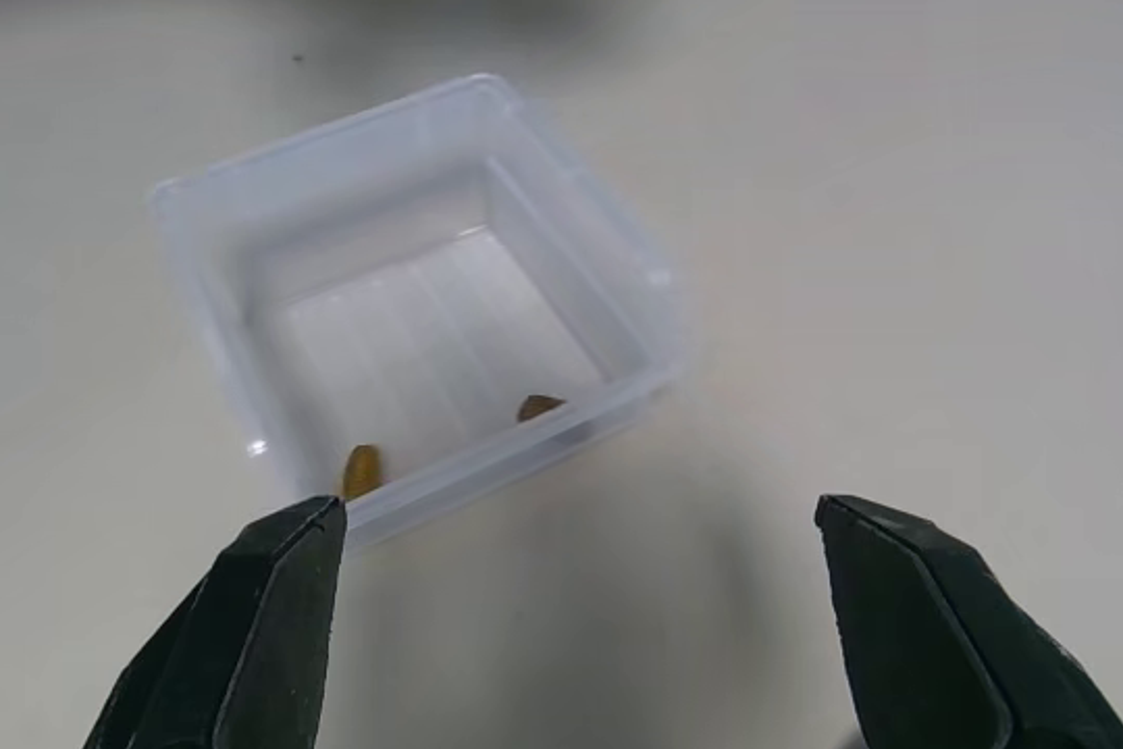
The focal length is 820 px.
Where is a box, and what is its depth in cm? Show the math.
Pixel: (427, 344)
Edges: (229, 379), (621, 211)
Apparent span = sqrt((621 - 229)^2 + (379 - 211)^2) = 426 px
True span ≈ 12.4 cm
Distance = focal length * true span / apparent span = 820 * 12.4 / 426 = 23.9 cm
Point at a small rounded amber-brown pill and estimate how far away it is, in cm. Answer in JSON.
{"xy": [364, 473], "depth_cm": 21.1}
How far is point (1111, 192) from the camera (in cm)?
26.2
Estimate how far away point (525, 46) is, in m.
0.334
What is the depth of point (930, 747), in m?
0.090
